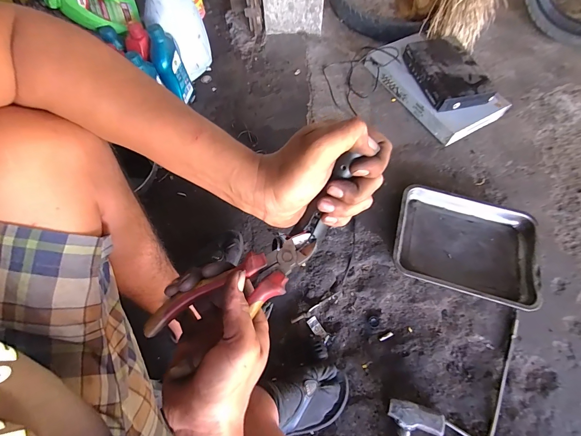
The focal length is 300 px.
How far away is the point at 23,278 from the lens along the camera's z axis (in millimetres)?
269

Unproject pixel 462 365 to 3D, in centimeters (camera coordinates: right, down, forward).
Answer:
(38.9, 33.3, 67.4)

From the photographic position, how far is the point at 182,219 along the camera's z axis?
0.854 meters

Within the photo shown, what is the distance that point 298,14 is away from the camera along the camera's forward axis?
108.9cm

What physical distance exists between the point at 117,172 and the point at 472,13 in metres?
1.191

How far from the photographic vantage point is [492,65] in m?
1.097

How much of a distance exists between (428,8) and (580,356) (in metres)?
1.165

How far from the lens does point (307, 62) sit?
41.74 inches

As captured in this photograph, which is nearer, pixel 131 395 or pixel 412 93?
pixel 131 395

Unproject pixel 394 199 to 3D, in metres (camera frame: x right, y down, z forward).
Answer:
(0.301, -0.052, 0.861)

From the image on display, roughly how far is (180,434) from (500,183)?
39.09 inches

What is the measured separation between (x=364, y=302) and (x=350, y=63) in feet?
2.746

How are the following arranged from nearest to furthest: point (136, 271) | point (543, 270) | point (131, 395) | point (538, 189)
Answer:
1. point (131, 395)
2. point (136, 271)
3. point (543, 270)
4. point (538, 189)

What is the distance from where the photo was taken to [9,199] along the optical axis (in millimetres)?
251

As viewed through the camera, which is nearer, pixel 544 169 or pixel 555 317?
pixel 555 317

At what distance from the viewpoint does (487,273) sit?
2.490ft

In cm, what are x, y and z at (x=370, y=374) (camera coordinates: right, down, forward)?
(17.9, 35.0, 66.6)

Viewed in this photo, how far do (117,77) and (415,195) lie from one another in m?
0.762

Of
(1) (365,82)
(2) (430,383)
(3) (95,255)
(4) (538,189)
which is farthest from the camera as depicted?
(1) (365,82)

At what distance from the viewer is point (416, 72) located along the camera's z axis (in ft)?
3.111

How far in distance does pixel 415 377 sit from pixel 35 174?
75.0cm

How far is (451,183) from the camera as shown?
88.9cm
